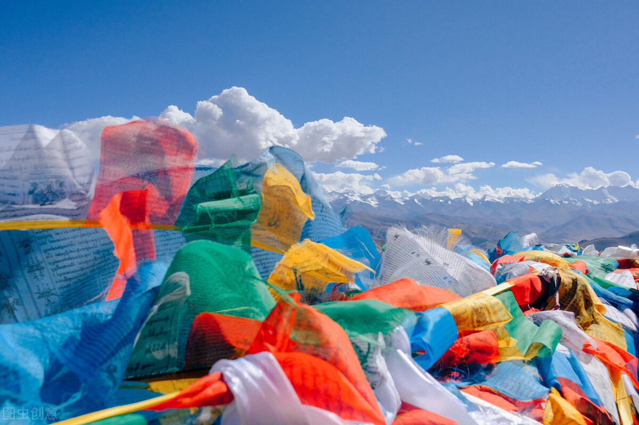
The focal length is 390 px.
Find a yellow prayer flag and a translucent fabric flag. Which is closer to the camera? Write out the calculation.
Yellow prayer flag: pixel (280, 211), depth: about 91.0 cm
Translucent fabric flag: pixel (207, 293), depth: about 64.9 cm
Compare the depths: 64.9 < 91.0
Closer to the camera: translucent fabric flag
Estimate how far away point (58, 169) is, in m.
0.649
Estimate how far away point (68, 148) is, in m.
0.670
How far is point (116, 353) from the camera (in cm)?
59.1
